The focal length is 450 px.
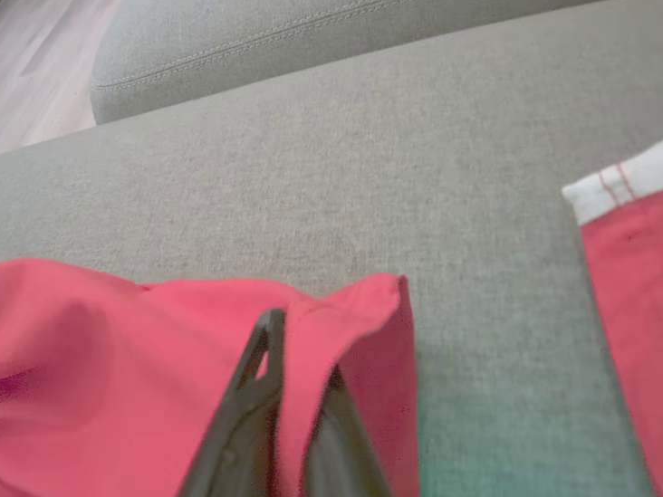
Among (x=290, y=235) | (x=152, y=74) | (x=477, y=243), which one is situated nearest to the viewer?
(x=477, y=243)

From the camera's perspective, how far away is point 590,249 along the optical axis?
143 mm

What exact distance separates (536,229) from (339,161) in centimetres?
9.2

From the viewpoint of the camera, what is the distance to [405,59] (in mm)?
275

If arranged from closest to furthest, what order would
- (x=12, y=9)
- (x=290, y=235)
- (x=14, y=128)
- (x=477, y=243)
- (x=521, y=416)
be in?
(x=521, y=416), (x=477, y=243), (x=290, y=235), (x=14, y=128), (x=12, y=9)

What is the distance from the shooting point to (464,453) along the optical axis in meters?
0.129

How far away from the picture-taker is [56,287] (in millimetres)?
141

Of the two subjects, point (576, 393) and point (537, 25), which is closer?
point (576, 393)

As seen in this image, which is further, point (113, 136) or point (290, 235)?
point (113, 136)

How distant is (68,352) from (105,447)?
36mm

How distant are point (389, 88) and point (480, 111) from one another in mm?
56

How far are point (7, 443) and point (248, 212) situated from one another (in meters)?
0.138

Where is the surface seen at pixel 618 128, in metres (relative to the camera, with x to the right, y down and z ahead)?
(0.110, -0.046, 0.188)

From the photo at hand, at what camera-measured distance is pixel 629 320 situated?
0.418 ft

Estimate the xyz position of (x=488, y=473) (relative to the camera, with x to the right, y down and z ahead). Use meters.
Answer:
(0.044, 0.063, 0.124)

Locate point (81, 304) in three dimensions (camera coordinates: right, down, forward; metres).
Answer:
(-0.081, 0.018, 0.137)

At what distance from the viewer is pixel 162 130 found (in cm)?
30.0

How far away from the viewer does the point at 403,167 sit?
0.203 meters

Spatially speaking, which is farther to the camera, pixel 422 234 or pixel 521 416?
pixel 422 234

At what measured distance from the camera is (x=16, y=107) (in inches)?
54.01

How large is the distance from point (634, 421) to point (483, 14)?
356 mm

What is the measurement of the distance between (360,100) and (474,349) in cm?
15.5

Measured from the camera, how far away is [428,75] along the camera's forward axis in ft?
0.816
